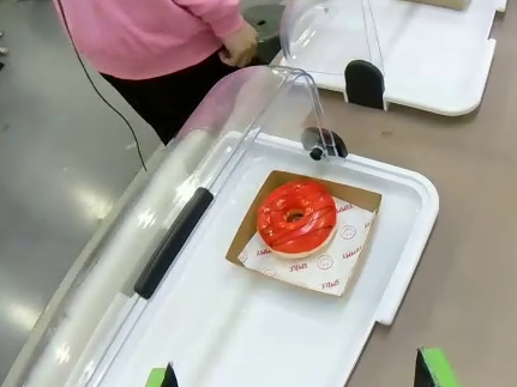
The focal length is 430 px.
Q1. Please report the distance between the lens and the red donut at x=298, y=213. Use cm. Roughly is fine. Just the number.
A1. 49

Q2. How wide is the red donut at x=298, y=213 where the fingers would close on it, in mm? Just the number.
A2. 88

